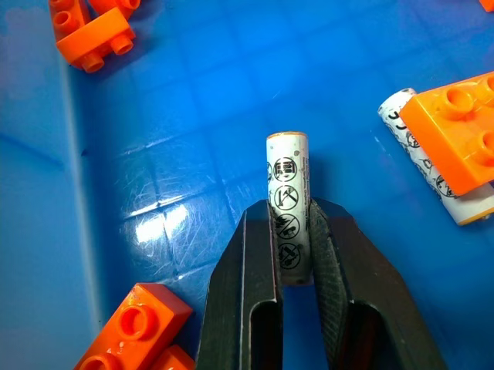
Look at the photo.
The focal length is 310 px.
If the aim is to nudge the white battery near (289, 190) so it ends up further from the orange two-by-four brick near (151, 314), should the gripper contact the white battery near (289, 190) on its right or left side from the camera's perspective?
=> Left.
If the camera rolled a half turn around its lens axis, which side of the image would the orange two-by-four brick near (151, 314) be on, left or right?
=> Right.
